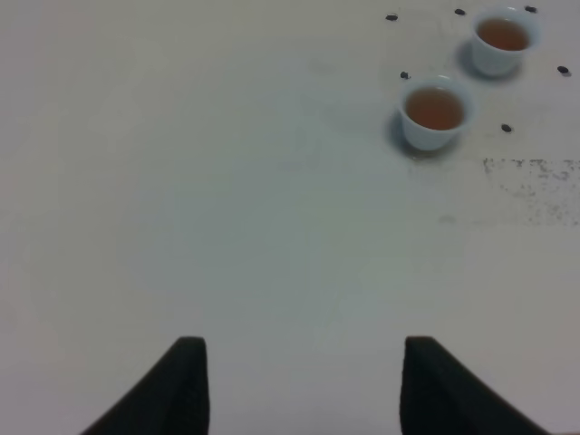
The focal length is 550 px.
Say the depth of the spot at pixel (383, 217). Use centimetres. Number only.
=> 36.3
How far does the camera sit from the spot at pixel (200, 117) in centimetres? Number only.
=> 40.9
Say the depth of the spot at pixel (195, 204). Use centimetres. Number only.
=> 36.4
For this photo, is the spot at pixel (444, 46) or the spot at pixel (268, 233) closer to the camera?
=> spot at pixel (268, 233)
How far away does the spot at pixel (271, 343) sit from the point where this was shot in centimetres? Number only.
=> 31.1
how far away is the spot at pixel (214, 281) from the camera in this shot
Use centimetres. Number only.
=> 33.2
